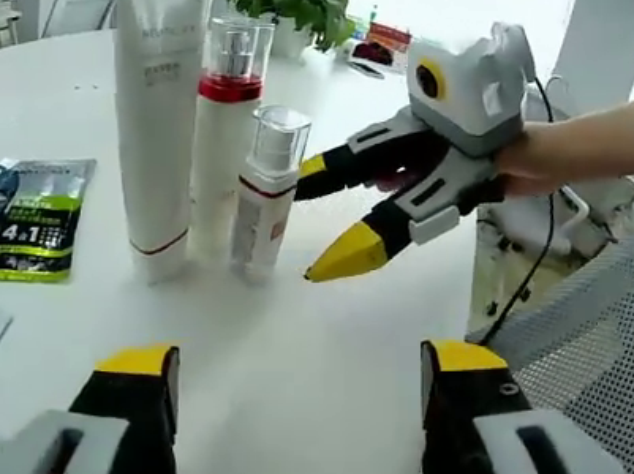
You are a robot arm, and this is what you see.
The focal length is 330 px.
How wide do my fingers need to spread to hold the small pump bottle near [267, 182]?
Roughly 3.3 centimetres
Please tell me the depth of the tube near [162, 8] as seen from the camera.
Roughly 12.4 centimetres
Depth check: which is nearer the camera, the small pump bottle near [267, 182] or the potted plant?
The small pump bottle
